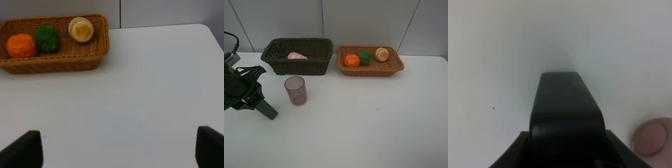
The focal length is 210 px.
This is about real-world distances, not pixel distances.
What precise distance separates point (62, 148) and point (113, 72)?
0.228 m

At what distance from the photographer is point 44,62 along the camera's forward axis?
0.488 m

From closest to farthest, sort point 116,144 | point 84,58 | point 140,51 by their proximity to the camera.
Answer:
point 116,144, point 84,58, point 140,51

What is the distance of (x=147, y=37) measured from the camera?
64.5 cm

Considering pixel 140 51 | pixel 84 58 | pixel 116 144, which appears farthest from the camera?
pixel 140 51

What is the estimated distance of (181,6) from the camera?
64.8 centimetres

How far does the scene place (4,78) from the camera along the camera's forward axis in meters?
0.539

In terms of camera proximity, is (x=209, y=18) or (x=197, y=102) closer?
(x=197, y=102)

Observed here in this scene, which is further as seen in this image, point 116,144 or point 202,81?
point 202,81

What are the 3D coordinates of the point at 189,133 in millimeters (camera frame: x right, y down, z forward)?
(150, 96, 422)

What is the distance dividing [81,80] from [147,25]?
30.4cm

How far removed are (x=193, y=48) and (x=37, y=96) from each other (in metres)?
0.435

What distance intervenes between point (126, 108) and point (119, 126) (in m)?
0.049

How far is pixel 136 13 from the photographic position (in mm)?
656

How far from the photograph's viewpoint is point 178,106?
468 millimetres

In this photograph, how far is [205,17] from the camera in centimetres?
68.0

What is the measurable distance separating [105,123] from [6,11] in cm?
44.7

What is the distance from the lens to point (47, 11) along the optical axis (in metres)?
0.631

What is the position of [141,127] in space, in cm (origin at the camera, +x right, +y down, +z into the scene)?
(5.8, 8.7, 43.4)

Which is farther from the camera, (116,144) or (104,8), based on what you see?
(104,8)

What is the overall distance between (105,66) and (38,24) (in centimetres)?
23.5

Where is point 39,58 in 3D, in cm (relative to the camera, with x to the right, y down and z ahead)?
(-16.9, -5.9, 49.2)

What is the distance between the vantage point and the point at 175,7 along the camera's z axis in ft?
2.134
